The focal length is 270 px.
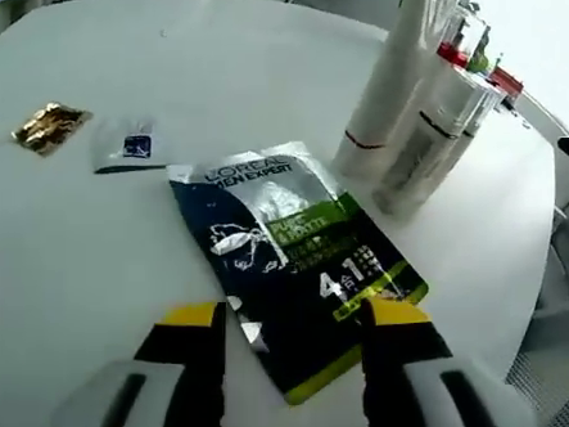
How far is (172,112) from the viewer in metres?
0.22

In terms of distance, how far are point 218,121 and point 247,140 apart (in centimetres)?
3.5

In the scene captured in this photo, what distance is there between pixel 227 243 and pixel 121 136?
12.9 cm

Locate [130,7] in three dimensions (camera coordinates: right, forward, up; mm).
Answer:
(-392, 438, 485)

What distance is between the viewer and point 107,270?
0.402ft

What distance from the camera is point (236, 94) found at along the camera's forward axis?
264 millimetres

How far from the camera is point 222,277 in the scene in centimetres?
13.9

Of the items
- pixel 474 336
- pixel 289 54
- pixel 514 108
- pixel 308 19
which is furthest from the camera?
pixel 514 108

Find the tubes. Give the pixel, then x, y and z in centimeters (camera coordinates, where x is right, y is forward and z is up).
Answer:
(411, 89), at (9.1, 16.2, 8.6)

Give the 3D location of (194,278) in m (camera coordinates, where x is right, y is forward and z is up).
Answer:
(-0.048, 0.136, -0.035)

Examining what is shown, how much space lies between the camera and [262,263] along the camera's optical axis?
0.15 m

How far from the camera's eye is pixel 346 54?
19.16 inches

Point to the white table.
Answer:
(32, 256)

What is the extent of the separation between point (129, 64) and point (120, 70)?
1.7cm

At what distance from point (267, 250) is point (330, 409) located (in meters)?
0.10

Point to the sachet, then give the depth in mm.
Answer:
(296, 256), 156 mm

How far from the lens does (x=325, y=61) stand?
415 millimetres

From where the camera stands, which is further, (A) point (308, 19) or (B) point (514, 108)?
(B) point (514, 108)

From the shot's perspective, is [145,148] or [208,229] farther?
[145,148]

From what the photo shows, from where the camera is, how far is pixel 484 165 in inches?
13.38
